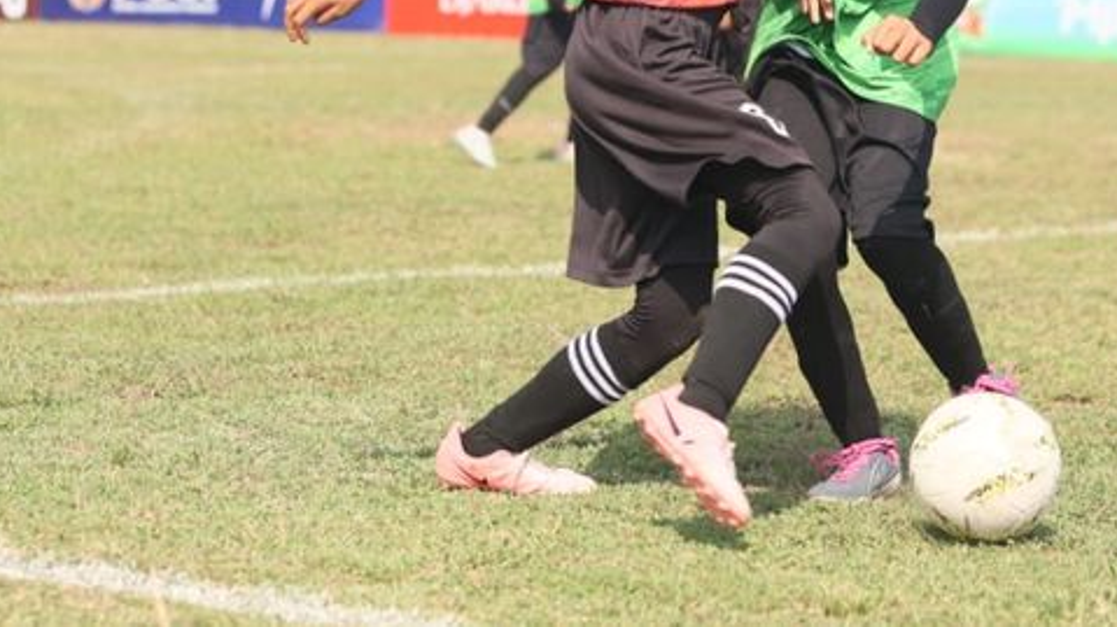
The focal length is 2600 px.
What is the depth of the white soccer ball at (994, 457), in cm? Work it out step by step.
Opposite edges: (906, 465), (1064, 465)
Physical size ~ 30.2 cm
Size in pixels = 1064 - 906 = 158 px
Depth = focal length * physical size / size in pixels = 2600 * 30.2 / 158 = 497.0 cm
